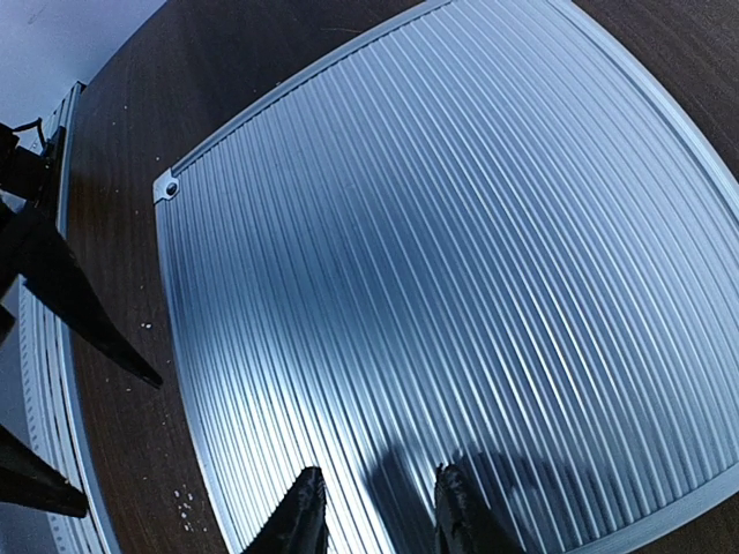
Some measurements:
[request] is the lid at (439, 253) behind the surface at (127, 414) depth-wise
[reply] nope
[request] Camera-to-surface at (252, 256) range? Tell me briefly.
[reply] 5.3 inches.
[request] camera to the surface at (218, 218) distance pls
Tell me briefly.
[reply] Looks like 5.7 inches.
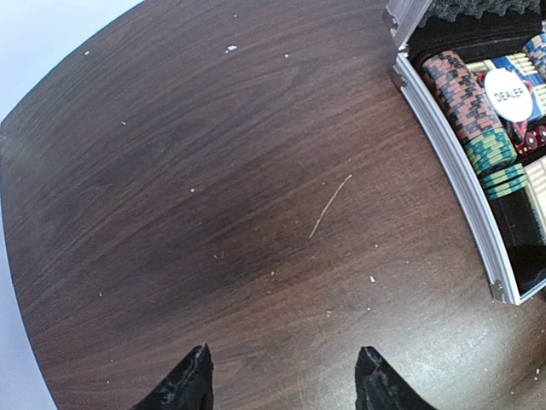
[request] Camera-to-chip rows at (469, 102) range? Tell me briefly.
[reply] 6.4 inches.
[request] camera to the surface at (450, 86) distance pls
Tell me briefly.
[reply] Looks like 6.6 inches.
